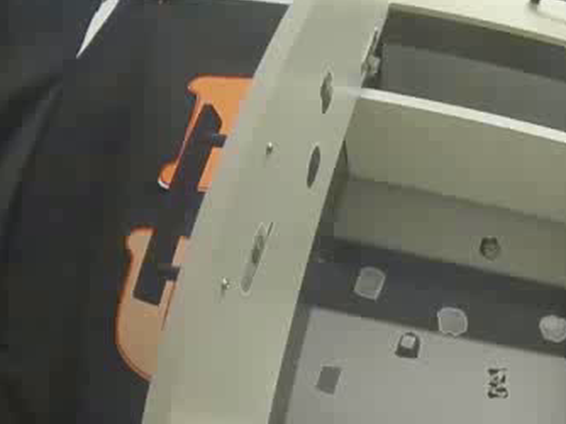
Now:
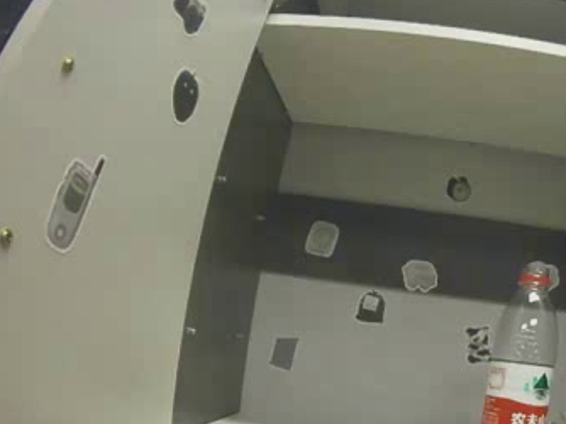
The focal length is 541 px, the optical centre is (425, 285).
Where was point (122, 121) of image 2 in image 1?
[284, 190]
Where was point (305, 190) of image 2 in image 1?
[357, 238]
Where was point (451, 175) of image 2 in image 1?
[484, 236]
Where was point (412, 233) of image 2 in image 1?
[448, 283]
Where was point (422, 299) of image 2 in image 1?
[452, 341]
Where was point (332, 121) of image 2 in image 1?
[385, 179]
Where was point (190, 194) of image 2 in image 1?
[302, 246]
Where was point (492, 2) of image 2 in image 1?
[537, 88]
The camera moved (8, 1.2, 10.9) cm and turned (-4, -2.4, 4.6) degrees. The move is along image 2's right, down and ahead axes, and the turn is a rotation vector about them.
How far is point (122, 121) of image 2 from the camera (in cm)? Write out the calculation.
In image 1: (284, 190)
Lens distortion: too large to triangulate
Depth ≈ 26.2 cm
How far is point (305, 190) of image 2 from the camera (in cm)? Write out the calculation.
In image 1: (357, 238)
Lens distortion: too large to triangulate
Depth ≈ 69.0 cm
